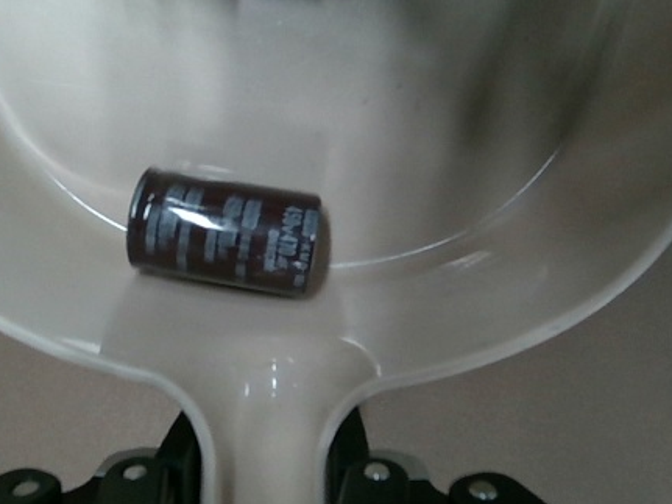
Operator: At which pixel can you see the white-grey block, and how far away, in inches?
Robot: no white-grey block visible
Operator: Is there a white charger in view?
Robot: nope
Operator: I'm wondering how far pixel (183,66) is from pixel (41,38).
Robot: around 1.8 inches
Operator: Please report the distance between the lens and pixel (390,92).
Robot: around 7.7 inches
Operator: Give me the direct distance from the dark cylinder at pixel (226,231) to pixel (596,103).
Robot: around 4.8 inches
